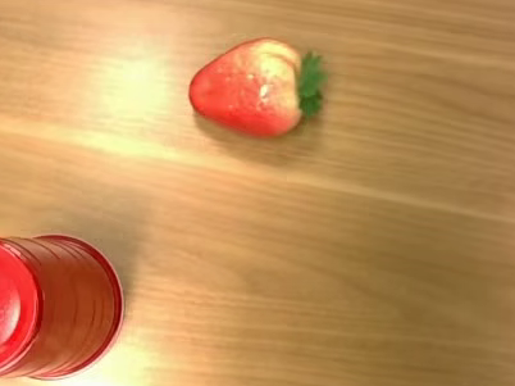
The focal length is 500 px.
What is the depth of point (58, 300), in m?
0.24
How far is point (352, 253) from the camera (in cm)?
33.6
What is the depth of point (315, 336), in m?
0.33
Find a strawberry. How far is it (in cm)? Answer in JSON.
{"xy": [260, 86], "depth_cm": 29.8}
